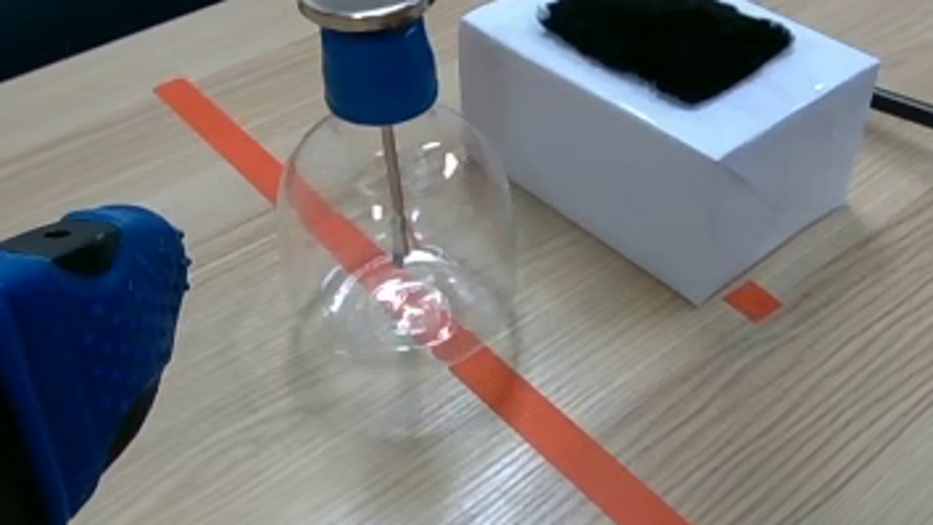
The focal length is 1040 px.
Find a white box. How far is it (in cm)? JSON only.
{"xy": [691, 193], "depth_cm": 41.8}
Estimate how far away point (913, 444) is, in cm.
39.5
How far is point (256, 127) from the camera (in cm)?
55.3
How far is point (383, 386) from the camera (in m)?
0.42
